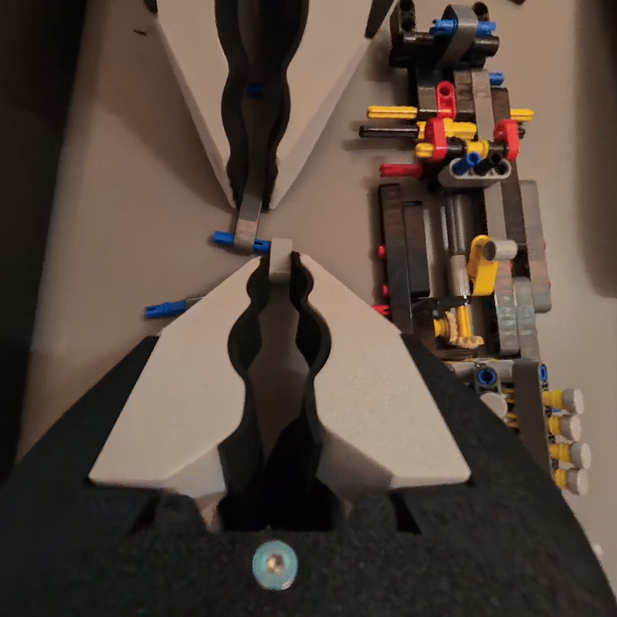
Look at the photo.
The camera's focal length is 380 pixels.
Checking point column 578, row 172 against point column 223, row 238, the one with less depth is point column 223, row 238.
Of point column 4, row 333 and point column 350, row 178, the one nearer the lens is point column 4, row 333.
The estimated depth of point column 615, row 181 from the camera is 17.2cm.
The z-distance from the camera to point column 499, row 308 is 15.3cm.
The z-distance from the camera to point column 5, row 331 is 12.8cm.
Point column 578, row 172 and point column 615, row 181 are 1.6cm apart.
